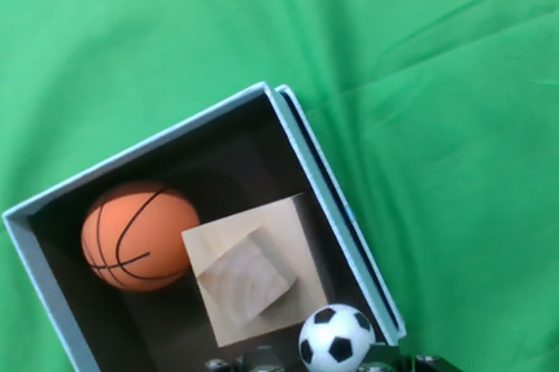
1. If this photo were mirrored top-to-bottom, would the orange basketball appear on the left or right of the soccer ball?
left
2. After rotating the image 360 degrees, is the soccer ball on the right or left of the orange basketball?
right
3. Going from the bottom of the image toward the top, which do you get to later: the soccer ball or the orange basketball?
the orange basketball
